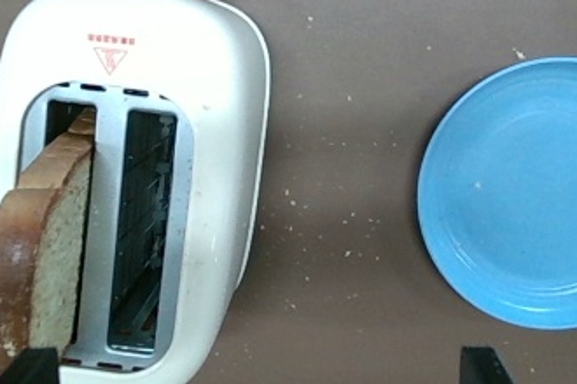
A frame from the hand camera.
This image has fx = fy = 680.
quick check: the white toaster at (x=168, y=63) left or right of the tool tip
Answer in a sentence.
Compared with the jaws, the white toaster at (x=168, y=63) is off to the left.

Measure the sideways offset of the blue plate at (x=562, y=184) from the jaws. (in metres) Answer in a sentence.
The off-center distance of the blue plate at (x=562, y=184) from the gripper centerline is 0.198 metres right.

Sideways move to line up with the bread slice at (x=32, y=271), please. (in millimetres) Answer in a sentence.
The horizontal offset in the image from the tool tip to the bread slice at (x=32, y=271) is 100 millimetres left.

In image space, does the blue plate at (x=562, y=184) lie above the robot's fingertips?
Yep.

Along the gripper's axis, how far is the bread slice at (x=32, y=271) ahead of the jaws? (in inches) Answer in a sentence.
The fingertips would draw even with the bread slice at (x=32, y=271) after a forward move of 4.3 inches.

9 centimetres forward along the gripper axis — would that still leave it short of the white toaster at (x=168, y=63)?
Yep.

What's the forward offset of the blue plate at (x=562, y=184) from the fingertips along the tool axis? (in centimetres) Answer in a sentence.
The approach-axis offset between the TCP and the blue plate at (x=562, y=184) is 33.1 centimetres.

